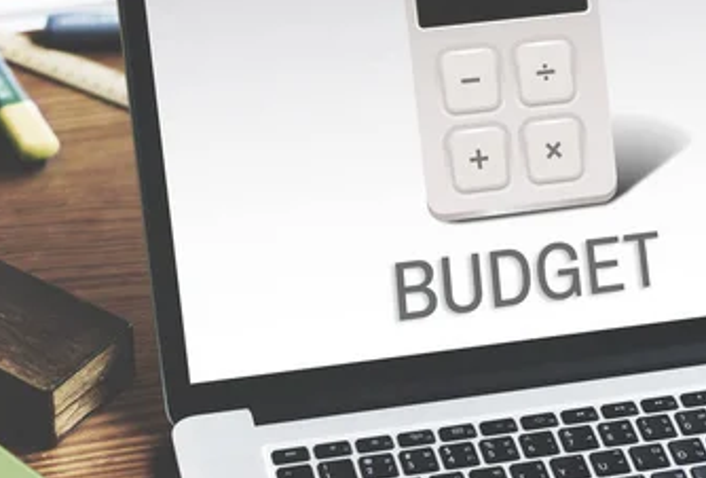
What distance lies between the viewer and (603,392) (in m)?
0.80

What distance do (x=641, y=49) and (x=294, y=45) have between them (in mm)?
208

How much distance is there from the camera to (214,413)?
0.77 m

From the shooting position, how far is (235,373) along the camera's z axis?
777 mm

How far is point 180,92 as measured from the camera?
2.59 ft

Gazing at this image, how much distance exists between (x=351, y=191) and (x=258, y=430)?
0.15m

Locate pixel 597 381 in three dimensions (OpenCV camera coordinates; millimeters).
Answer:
(140, 82, 806)

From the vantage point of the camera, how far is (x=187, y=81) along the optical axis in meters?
0.79

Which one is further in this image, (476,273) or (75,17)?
(75,17)

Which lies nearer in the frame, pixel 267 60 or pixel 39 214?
pixel 267 60

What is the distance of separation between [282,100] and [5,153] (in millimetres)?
298

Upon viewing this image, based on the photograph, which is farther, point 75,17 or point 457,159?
point 75,17

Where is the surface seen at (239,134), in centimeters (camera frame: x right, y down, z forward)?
(-6, -6, 79)

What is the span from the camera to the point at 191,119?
0.79m

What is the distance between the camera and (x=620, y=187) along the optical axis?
83 centimetres

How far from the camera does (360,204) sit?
2.63ft

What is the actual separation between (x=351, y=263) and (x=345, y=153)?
0.21 ft

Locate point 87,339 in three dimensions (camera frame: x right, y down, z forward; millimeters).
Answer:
(-152, 58, 800)

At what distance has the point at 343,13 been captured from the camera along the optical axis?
81 cm

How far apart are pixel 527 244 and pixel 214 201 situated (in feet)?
0.61

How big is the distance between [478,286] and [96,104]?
15.1 inches
